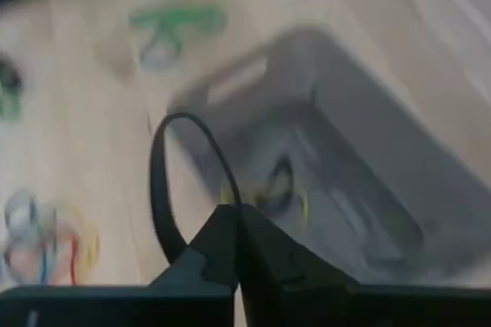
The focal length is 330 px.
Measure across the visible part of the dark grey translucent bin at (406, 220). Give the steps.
True size ≈ 26.2 cm
Edges: (235, 63), (451, 272)
Size in the image = √((451 - 235)² + (272 - 63)²) = 301 px
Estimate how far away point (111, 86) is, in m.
0.37
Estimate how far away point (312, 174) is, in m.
0.28
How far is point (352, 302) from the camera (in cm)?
3.8
